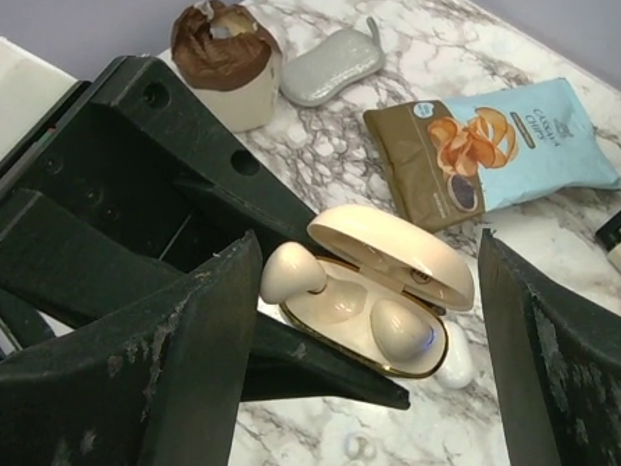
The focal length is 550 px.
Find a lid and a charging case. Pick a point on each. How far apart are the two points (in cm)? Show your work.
Lid: pixel (364, 235), depth ≈ 15.1 cm
Charging case: pixel (395, 263), depth ≈ 15.6 cm
Gap across the image ≈ 1.2 cm
Depth gap = 15.6 − 15.1 = 0.5 cm
Distance = √(gap across the image² + depth gap²) = √(1.2² + 0.5²) = 1.3 cm
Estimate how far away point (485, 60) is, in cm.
78.8
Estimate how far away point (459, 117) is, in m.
0.680
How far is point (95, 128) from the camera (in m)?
0.156
